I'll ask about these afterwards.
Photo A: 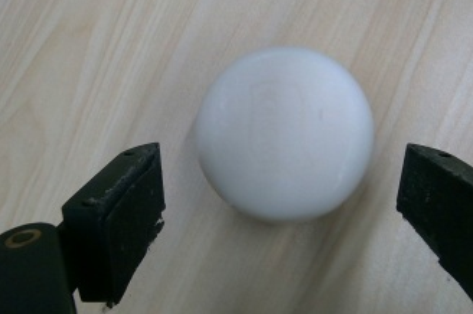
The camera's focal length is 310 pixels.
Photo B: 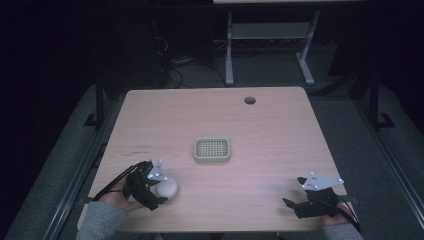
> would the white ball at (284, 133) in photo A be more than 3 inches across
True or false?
False
